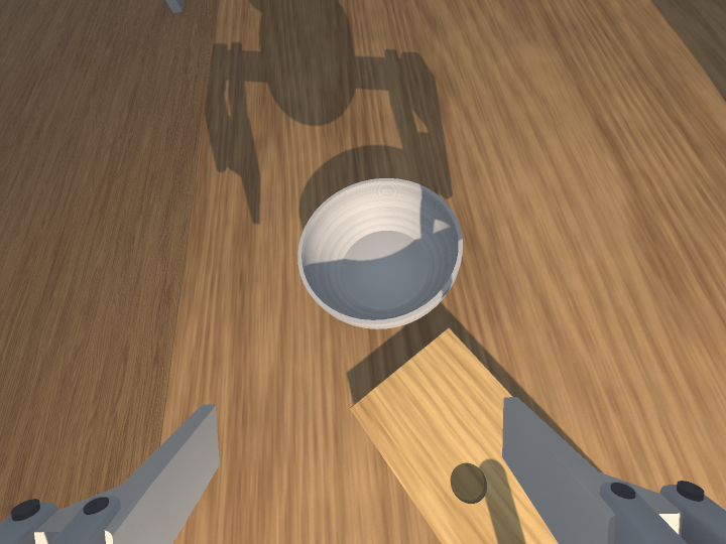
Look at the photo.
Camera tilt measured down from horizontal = 63 degrees
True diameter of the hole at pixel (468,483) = 0.7 inches
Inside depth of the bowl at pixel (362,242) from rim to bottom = 1.4 inches
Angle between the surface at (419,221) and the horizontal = 49 degrees
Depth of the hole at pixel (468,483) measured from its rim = 0.5 inches
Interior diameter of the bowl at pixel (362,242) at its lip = 4.0 inches
